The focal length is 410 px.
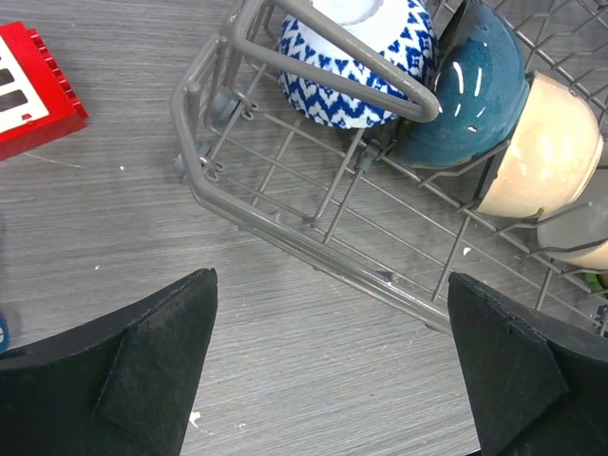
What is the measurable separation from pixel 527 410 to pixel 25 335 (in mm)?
308

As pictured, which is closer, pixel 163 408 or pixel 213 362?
pixel 163 408

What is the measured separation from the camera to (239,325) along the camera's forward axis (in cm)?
32.3

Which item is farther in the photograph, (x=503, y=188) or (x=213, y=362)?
(x=213, y=362)

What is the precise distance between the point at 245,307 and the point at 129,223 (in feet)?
0.344

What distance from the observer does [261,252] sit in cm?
33.1

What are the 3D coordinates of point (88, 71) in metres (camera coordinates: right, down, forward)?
(-0.154, -0.112, 0.307)

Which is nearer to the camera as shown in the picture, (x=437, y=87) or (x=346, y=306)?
(x=437, y=87)

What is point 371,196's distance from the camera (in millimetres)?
363

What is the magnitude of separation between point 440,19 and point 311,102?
213 millimetres

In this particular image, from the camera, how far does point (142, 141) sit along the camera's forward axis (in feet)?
1.029

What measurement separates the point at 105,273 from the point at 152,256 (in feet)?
0.105

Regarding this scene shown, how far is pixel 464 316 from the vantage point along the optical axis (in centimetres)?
12.5

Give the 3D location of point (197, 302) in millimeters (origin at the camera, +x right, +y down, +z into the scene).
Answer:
(-33, 23, 129)

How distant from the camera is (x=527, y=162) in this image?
0.894ft

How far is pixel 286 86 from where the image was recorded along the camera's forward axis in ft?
0.955

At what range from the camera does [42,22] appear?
30.1 centimetres

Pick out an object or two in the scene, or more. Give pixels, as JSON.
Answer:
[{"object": "blue-and-white bowl", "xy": [353, 66]}]
